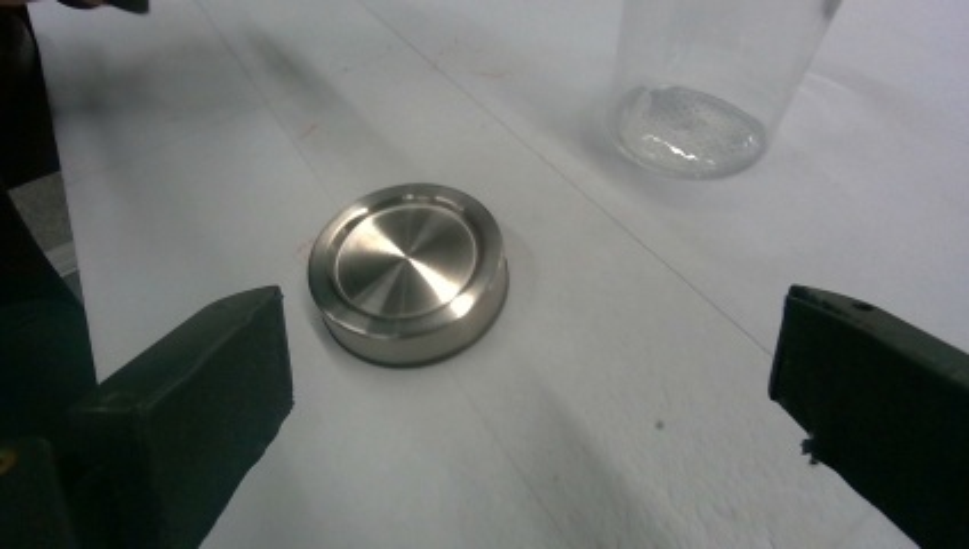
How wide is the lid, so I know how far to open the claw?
6.9 centimetres
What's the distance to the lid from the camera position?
17.8 centimetres or so.
